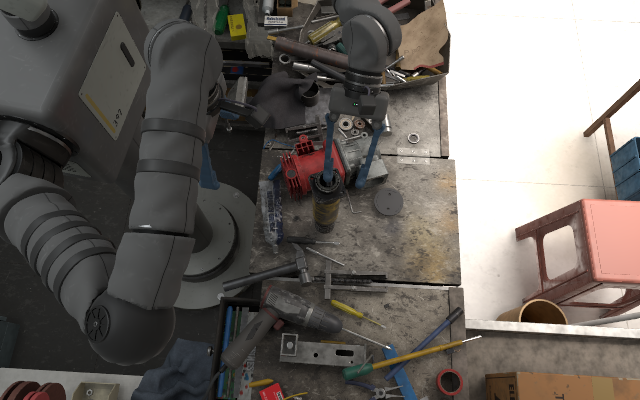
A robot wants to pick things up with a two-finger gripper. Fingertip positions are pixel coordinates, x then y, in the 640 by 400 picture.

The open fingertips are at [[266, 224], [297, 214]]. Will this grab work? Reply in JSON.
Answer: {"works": false, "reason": "finger_hits_object"}

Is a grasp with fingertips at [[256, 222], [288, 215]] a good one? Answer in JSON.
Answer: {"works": true}

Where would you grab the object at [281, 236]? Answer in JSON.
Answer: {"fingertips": [[257, 226], [288, 220]]}

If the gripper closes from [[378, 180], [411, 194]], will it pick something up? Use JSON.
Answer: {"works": false, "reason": "slips"}

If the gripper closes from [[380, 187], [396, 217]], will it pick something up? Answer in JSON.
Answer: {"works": true}

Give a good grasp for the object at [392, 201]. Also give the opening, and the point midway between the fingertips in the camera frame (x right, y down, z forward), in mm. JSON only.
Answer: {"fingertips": [[372, 195], [405, 209]], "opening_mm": 90, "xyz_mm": [172, 6, 1207]}

